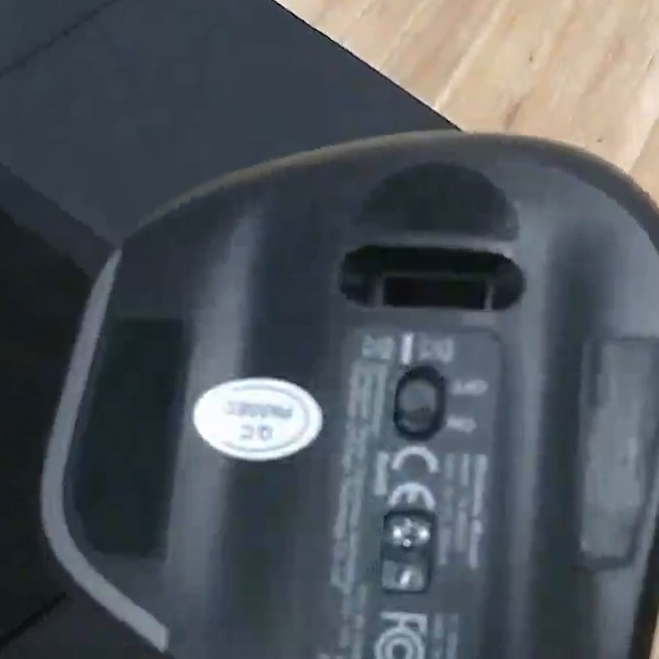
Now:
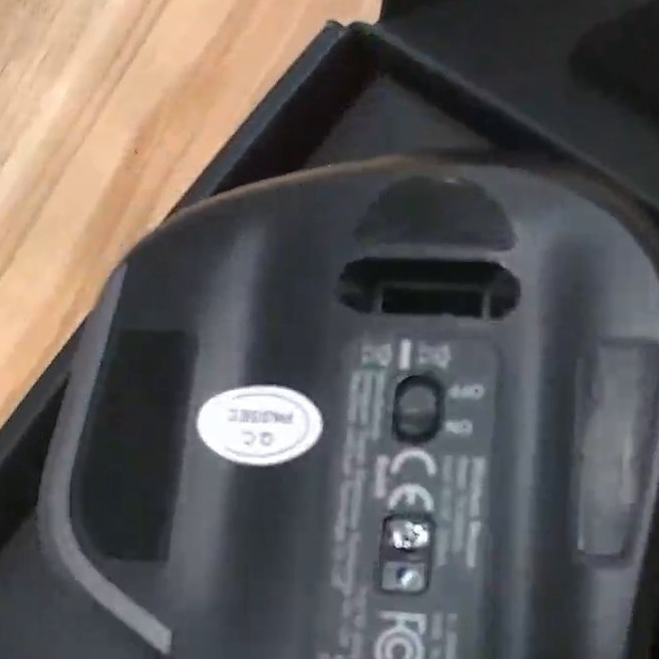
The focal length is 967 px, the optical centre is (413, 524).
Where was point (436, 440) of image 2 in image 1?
moved
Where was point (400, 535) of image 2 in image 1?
moved
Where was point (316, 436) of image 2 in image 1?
moved
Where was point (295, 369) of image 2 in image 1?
moved
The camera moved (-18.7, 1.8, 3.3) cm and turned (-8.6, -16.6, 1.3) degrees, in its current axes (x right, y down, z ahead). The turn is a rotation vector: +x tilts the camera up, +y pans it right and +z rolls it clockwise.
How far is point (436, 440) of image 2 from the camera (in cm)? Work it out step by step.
Match in image 1: it moved, so can't triangulate
Estimated depth: about 11.2 cm
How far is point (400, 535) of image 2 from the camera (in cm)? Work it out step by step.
Match in image 1: it moved, so can't triangulate
Estimated depth: about 11.0 cm
